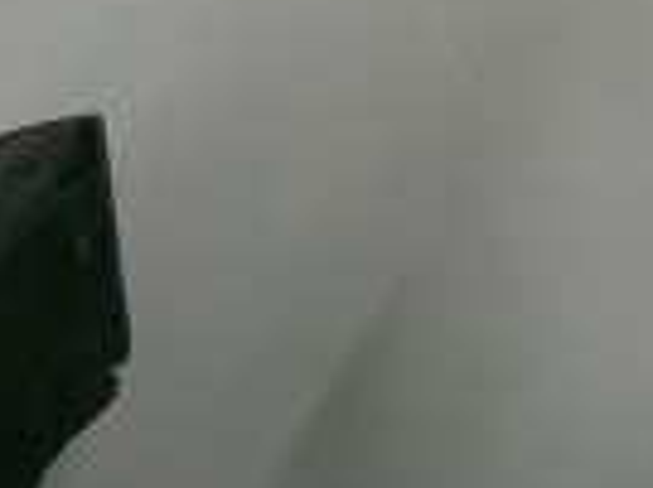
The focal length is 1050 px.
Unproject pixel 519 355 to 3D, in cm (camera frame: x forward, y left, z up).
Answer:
(12.8, -2.4, -1.4)

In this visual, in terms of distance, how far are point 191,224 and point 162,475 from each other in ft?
0.100

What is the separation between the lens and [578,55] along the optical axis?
0.142m

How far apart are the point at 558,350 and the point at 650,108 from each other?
0.037 m

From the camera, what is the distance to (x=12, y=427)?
0.272 ft

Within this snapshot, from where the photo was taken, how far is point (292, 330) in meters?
0.132

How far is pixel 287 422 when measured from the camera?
0.128m

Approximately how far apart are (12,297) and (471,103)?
0.248 ft

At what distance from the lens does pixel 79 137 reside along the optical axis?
90 millimetres

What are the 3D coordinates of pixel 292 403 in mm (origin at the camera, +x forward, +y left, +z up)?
(129, 3, -18)

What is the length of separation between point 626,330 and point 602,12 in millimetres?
47

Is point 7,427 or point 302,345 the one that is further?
point 302,345

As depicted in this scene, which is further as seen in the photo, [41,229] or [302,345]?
[302,345]

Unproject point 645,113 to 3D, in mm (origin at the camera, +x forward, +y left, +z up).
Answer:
(138, -44, 18)

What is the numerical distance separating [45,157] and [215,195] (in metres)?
0.054

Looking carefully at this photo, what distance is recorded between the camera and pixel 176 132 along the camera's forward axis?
0.143 meters

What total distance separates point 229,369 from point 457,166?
3.8cm

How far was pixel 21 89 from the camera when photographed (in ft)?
0.483

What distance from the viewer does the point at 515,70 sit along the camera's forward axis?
14.2 cm

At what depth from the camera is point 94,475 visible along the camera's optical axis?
12.9 cm
